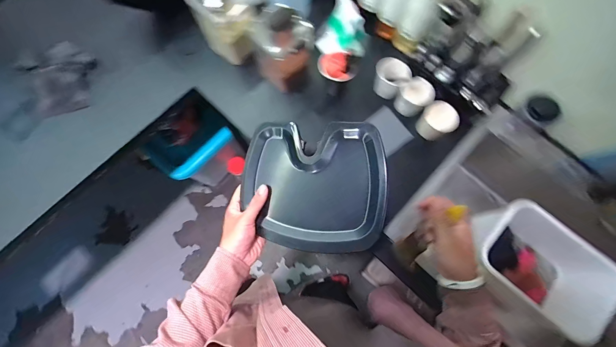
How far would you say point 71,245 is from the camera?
5.048ft

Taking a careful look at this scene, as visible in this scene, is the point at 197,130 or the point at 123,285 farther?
the point at 123,285

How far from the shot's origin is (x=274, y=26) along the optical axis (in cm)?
62.9

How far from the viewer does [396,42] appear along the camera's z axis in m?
0.748

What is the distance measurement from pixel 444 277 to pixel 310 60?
54.8cm

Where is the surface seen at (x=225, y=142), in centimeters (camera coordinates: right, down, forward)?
(-33.9, -12.8, 113.8)

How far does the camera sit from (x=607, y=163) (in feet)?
2.034

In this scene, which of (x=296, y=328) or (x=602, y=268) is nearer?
(x=296, y=328)

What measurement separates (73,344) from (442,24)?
2.070 m

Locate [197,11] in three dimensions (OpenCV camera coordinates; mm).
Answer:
(-253, -370, 637)

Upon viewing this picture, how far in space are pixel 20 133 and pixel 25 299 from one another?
4.328 feet

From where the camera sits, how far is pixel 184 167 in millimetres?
1188

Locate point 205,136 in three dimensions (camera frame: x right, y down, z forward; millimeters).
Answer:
(-418, -151, 1135)

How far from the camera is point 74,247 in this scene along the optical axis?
5.068 ft

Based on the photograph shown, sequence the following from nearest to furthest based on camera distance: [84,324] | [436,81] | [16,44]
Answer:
[436,81] < [16,44] < [84,324]

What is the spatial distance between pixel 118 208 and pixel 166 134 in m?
0.782

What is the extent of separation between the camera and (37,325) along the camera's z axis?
1.465 meters

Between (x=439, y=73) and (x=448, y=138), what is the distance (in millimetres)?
193

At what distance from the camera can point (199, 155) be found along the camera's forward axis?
1172mm

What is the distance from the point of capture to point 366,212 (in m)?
0.400

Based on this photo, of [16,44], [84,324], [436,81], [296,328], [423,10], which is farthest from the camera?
[84,324]

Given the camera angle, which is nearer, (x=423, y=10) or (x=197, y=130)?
(x=423, y=10)

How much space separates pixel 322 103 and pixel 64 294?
5.776 ft
